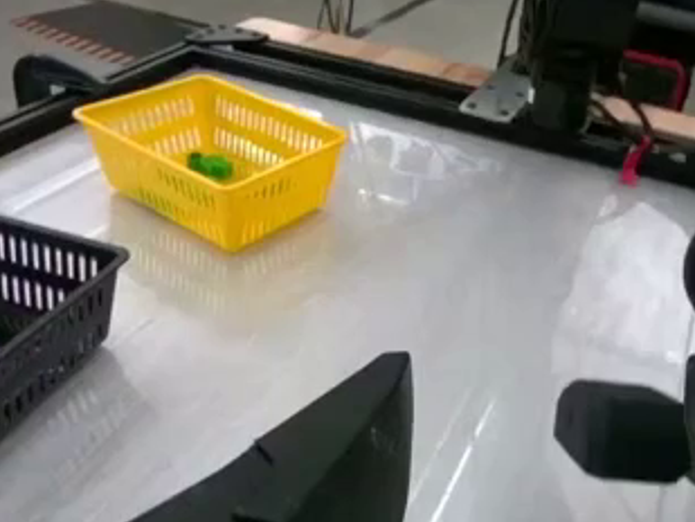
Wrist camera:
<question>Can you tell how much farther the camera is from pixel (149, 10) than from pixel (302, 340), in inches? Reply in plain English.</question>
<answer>Close to 126.3 inches.</answer>
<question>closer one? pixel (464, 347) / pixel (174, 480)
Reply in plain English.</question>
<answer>Pixel (174, 480) is nearer.</answer>
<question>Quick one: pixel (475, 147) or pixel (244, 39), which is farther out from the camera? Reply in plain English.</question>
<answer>That's pixel (244, 39).</answer>
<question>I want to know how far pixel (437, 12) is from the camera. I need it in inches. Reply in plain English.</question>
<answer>Pixel (437, 12) sits about 147.0 inches away.</answer>
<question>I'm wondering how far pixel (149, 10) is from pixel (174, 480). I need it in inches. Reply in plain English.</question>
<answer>About 142.6 inches apart.</answer>
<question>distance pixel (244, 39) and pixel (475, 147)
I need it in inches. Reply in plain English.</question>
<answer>Roughly 11.7 inches in a straight line.</answer>
